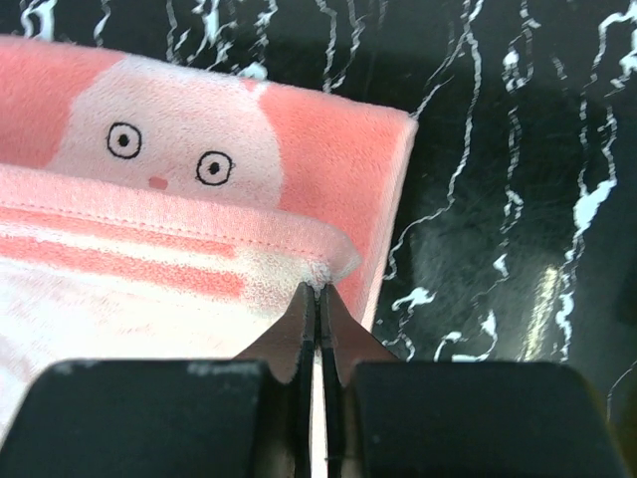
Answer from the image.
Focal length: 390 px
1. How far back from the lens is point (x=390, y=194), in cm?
Approx. 18.3 centimetres.
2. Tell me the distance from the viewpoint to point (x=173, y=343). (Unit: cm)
Approx. 18.4 centimetres.
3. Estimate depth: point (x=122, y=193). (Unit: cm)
Approx. 15.0 centimetres.
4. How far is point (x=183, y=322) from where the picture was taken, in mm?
Approx. 177 millimetres.
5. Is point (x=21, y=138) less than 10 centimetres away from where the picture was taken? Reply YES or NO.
NO.
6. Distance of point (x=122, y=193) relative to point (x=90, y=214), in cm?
Approx. 1.5 centimetres.
